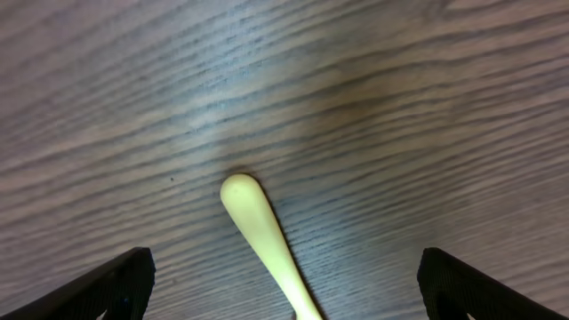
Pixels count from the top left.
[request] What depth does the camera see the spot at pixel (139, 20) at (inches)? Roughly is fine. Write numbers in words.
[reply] five inches
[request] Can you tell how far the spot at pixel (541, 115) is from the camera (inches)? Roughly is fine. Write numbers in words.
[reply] six inches
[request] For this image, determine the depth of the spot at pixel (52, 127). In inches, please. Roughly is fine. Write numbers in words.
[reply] six inches
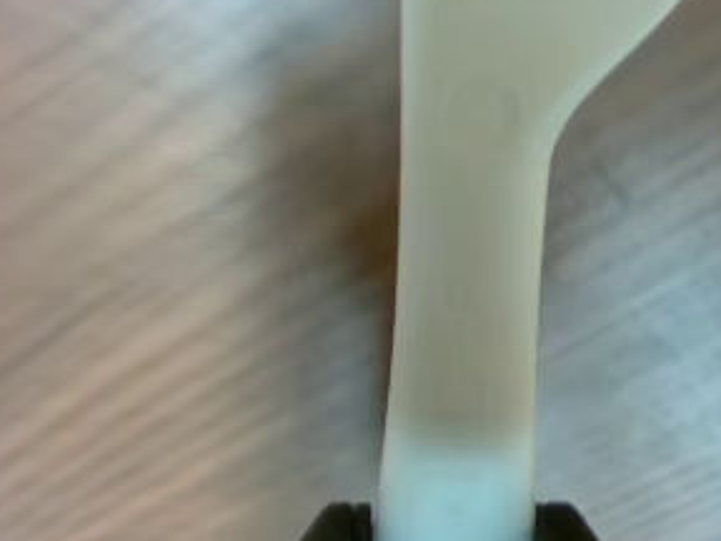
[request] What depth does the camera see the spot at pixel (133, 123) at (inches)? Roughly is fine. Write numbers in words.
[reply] four inches
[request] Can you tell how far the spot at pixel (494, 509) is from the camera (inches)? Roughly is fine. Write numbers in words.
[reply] four inches
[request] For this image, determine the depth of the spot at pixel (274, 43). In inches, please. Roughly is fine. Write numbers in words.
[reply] four inches
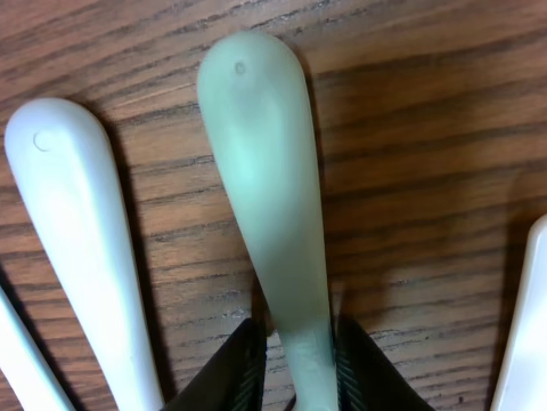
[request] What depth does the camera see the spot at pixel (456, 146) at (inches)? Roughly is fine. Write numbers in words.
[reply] three inches
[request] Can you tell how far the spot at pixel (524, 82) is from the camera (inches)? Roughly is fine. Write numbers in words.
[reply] three inches
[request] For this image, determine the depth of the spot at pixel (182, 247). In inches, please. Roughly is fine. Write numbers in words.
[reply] four inches
